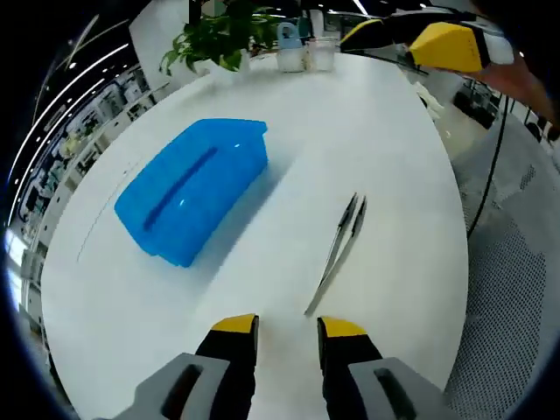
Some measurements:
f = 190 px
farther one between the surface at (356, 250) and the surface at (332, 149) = surface at (332, 149)
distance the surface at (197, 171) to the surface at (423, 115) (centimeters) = 47
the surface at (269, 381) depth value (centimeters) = 10
